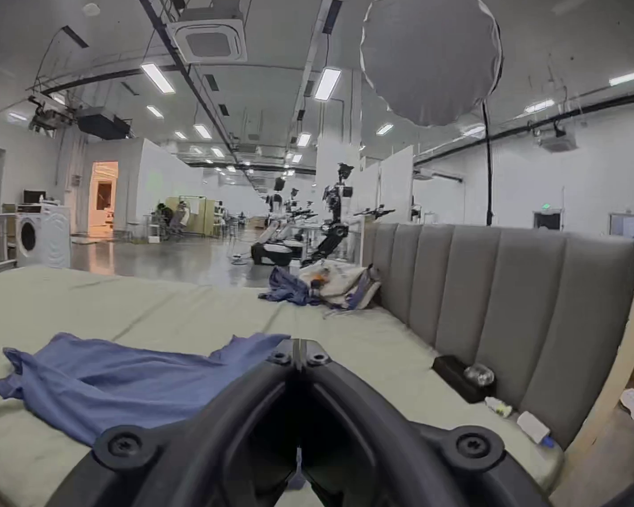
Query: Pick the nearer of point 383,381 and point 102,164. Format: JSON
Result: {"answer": "point 383,381"}
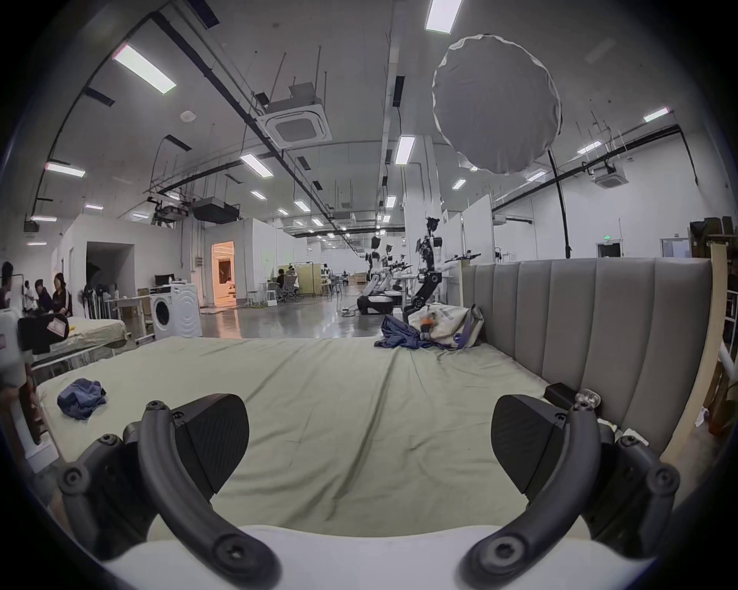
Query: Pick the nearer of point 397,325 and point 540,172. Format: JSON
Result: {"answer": "point 397,325"}
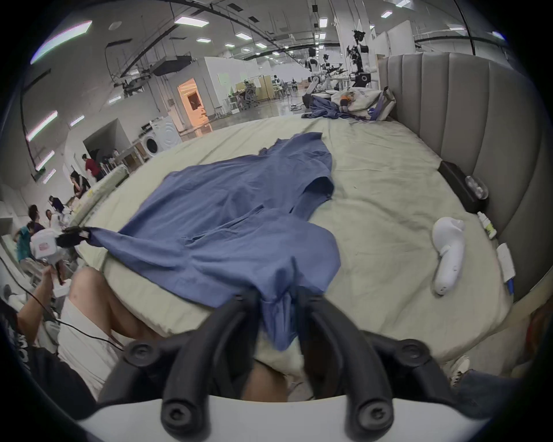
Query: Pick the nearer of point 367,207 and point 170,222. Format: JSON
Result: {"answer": "point 367,207"}
